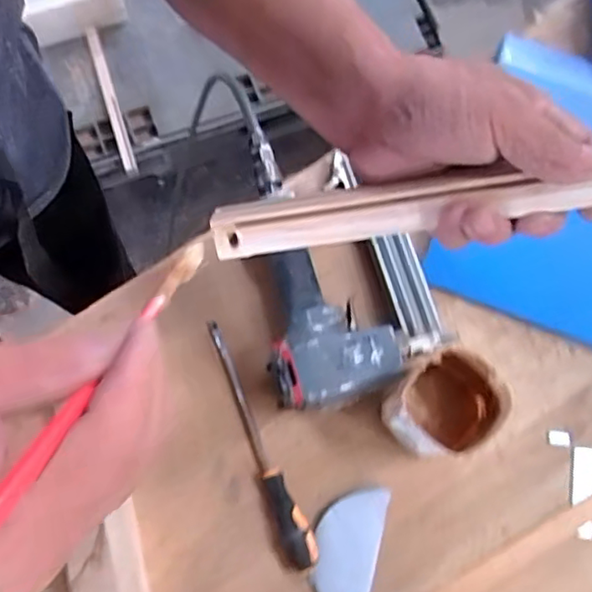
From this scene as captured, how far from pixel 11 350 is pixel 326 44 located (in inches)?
9.49

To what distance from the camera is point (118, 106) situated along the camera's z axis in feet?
4.309

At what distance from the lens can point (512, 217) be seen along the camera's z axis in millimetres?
332

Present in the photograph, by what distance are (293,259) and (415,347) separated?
13.4cm

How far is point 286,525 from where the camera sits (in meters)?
0.501

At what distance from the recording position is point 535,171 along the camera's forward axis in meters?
0.310

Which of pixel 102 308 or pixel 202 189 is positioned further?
pixel 202 189

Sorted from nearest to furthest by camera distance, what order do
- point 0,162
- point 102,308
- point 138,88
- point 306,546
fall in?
1. point 0,162
2. point 306,546
3. point 102,308
4. point 138,88

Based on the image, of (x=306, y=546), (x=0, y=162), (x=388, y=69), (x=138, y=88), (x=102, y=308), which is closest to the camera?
(x=388, y=69)

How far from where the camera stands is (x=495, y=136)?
30.1cm

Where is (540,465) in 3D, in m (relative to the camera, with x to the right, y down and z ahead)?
(0.220, 0.154, 0.546)

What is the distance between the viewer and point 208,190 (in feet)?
4.695

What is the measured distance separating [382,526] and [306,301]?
0.206 m

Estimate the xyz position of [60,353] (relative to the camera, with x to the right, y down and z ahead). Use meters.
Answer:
(-0.078, 0.019, 0.194)

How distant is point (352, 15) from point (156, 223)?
1109 millimetres

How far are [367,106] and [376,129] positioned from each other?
0.012 metres

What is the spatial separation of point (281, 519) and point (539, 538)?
0.229 metres

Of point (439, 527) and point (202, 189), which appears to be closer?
point (439, 527)

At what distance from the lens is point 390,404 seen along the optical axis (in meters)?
0.486

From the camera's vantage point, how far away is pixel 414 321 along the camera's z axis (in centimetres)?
54.4

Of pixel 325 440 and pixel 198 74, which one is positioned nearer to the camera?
pixel 325 440

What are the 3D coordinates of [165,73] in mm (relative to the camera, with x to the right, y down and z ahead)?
(-287, -481, 1338)

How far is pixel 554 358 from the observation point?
57.1 centimetres
